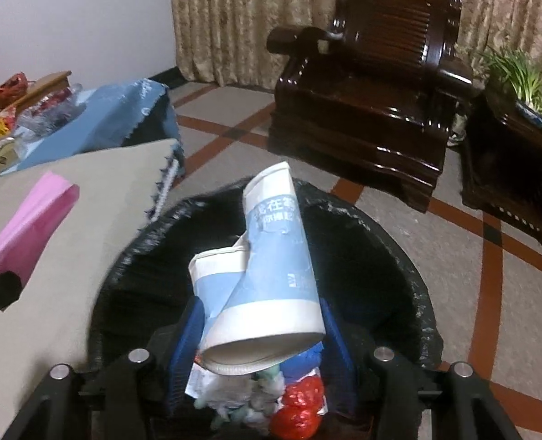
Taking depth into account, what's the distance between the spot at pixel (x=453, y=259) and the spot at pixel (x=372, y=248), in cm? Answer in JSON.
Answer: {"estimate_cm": 83.1}
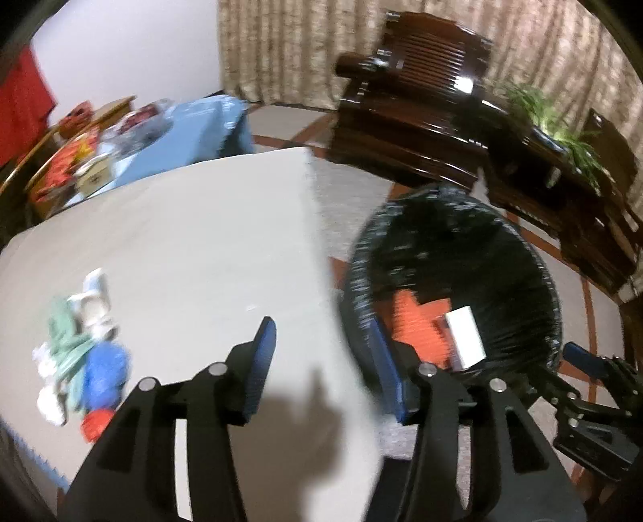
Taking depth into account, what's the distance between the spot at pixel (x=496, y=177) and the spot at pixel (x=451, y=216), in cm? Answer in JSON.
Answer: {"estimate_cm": 125.5}
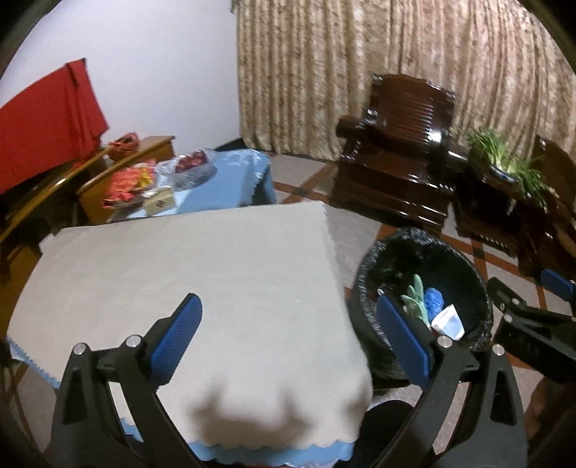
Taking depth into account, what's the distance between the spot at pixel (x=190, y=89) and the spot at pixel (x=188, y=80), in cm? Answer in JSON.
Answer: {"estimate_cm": 10.8}
